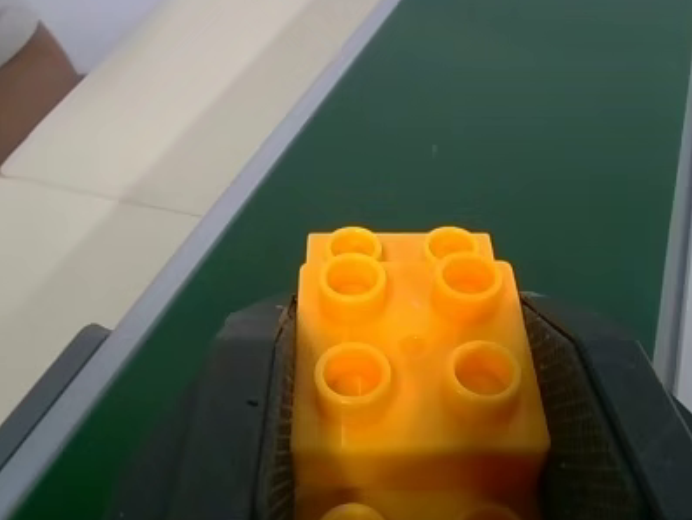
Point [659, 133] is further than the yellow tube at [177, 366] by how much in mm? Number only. not found
For this image, determine the depth of point [225, 391]. Report lengths in mm. Number only. 71
Find any block and give the pixel. [420, 447]
How far does the camera sit from point [112, 53] in mm? Number only. 334
